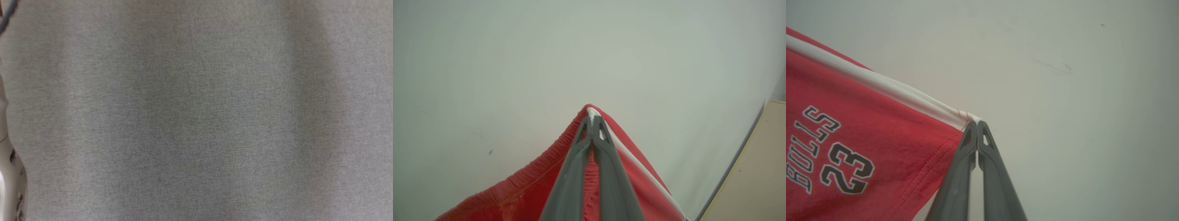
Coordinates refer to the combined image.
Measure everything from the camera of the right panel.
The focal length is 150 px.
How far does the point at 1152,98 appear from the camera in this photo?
17.7 cm
